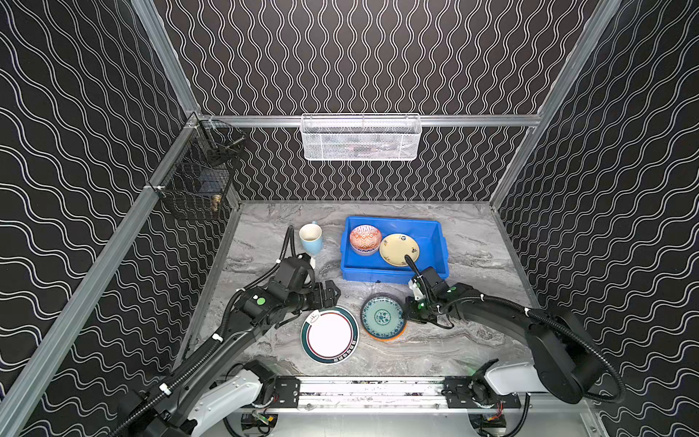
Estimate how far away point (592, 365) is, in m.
0.439
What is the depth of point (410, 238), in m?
1.067
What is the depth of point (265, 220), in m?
1.165
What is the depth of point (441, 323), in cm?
88.6
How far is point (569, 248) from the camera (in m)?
0.825
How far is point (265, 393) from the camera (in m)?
0.655
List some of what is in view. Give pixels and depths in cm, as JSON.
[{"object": "orange patterned ceramic bowl", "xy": [363, 237], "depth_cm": 104.6}, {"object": "lavender ceramic bowl", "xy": [360, 252], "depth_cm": 97.8}, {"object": "white plate green red rim", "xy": [330, 334], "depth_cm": 85.0}, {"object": "metal base rail", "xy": [306, 394], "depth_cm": 76.9}, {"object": "white wire mesh basket", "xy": [358, 132], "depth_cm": 60.5}, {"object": "black wire basket", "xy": [200, 178], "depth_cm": 92.5}]
